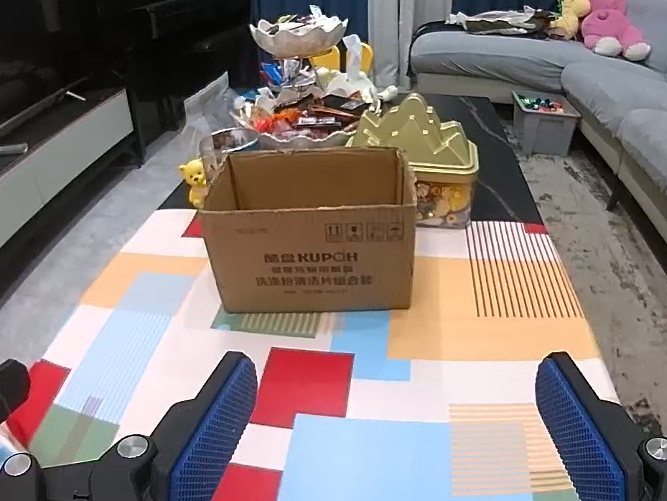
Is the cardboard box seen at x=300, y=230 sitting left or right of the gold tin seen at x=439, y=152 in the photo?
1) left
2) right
1
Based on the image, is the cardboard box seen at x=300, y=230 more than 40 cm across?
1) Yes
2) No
2
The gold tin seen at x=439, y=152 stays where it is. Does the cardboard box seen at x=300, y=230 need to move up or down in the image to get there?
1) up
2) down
1
